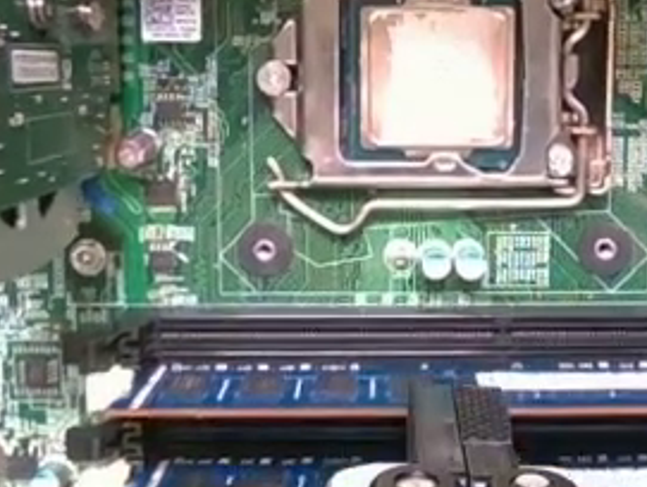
**Question:** distance from camera to the spot at pixel (22, 356)? Say it as you would aloud.
**Answer:** twenty-two centimetres

**Question:** What distance separates the spot at pixel (142, 469) from the spot at pixel (22, 356)? Say it as you would aloud.
**Answer:** four centimetres

**Question:** The spot at pixel (63, 25) vs the spot at pixel (156, 421): is the first one nearer the camera? True or false?
**Answer:** true

**Question:** I want to know how far the spot at pixel (142, 469) is from the camera. Say it as you would aloud.
**Answer:** twenty centimetres

